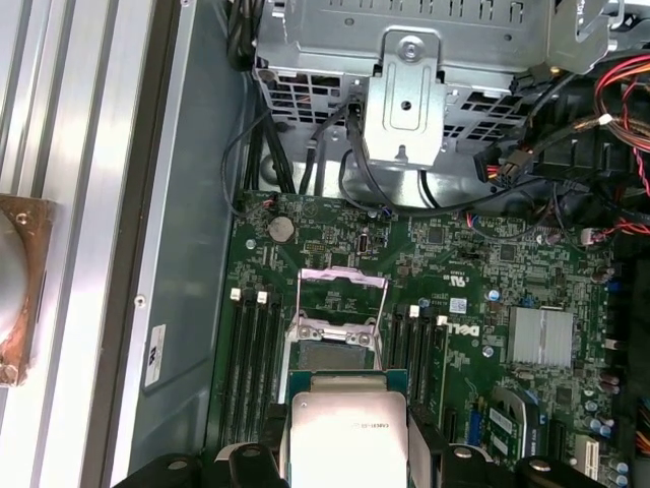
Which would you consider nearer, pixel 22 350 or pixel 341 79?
pixel 341 79

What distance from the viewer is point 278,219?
31.9 cm

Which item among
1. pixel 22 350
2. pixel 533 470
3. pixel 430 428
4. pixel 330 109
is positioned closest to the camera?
pixel 533 470

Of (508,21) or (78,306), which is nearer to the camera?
(508,21)

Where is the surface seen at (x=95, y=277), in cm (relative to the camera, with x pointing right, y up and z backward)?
(-19.7, -2.4, -34.3)

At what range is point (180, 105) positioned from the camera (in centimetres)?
17.9

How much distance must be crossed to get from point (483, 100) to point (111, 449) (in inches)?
11.13

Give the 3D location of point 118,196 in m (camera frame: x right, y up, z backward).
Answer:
(-0.181, 0.045, -0.348)

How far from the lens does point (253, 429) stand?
308 mm

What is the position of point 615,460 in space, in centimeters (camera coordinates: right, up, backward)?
(21.8, -15.9, -29.8)

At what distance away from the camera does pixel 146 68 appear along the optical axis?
0.587 feet

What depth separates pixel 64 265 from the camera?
1.126 feet

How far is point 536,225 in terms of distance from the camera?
1.018ft

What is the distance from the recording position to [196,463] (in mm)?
99

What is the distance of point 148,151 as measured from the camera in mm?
176

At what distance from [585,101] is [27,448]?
19.21 inches

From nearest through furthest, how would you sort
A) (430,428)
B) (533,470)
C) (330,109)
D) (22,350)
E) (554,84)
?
(533,470), (430,428), (554,84), (330,109), (22,350)

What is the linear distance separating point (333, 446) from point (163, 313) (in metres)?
0.12

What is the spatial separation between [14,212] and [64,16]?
0.607 ft

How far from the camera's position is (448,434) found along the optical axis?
306 millimetres

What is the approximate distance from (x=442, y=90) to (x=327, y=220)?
0.13m

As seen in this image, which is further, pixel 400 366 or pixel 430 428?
pixel 400 366

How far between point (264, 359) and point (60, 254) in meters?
0.20
